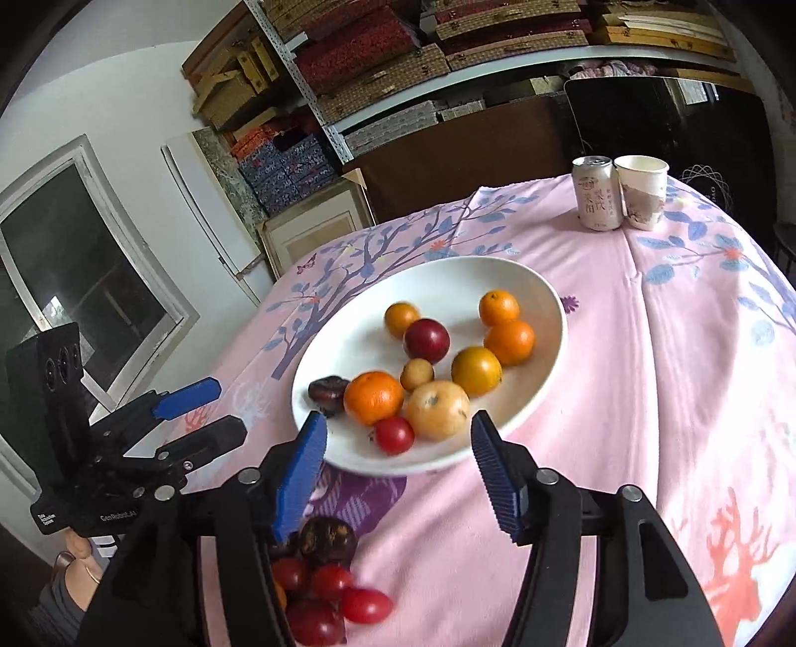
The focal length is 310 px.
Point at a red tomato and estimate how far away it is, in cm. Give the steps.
Position in the image: (393, 434)
Edges: (375, 441), (412, 429)
Span in the image = sqrt((412 - 375)^2 + (441 - 429)^2) = 39 px
Real span: about 2.8 cm
Distance from the camera = focal length * real span / span in the image = 310 * 2.8 / 39 = 22.3 cm
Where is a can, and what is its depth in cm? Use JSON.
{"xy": [595, 178], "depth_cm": 27.3}
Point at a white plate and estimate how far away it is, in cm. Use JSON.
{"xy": [354, 342], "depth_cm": 34.6}
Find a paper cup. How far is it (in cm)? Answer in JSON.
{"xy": [647, 203], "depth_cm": 24.9}
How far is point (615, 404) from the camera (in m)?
0.174
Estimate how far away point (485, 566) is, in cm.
14.0
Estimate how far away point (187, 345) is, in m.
1.129
